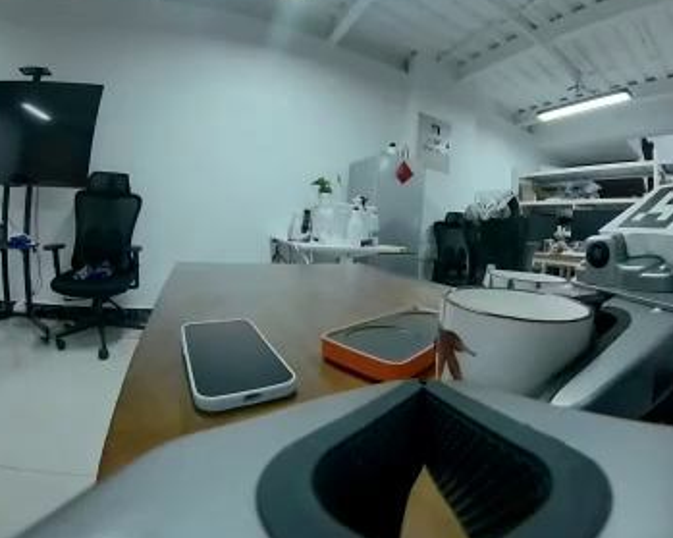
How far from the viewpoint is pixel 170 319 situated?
14.69 inches

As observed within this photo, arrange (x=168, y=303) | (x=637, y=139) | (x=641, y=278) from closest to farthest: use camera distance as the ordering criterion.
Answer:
(x=641, y=278)
(x=168, y=303)
(x=637, y=139)

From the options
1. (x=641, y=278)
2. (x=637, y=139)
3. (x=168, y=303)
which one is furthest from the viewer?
(x=637, y=139)

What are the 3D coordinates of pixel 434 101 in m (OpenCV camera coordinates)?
(1.074, -1.977, 2.943)

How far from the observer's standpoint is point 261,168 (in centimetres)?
253.0

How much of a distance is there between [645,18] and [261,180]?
374.4 centimetres

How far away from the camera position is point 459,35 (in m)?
2.272

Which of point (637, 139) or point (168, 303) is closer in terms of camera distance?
point (168, 303)

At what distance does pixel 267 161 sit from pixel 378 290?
226.5 cm

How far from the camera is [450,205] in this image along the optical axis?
322.5 centimetres

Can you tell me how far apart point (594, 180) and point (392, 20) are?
3.355 m

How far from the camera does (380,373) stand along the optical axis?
236mm

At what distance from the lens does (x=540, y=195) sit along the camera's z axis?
3.472 m

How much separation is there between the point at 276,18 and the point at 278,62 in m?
0.498

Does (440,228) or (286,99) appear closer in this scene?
(286,99)

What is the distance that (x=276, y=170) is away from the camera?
2.575 meters

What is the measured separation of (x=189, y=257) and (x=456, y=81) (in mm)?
3528

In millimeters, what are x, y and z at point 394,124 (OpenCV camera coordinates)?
(577, -1580, 2905)

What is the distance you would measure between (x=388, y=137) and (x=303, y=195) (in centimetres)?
113.2

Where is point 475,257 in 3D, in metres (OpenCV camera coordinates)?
(1.086, -0.082, 2.119)

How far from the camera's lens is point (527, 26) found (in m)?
1.733

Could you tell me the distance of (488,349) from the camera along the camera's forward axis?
107 mm
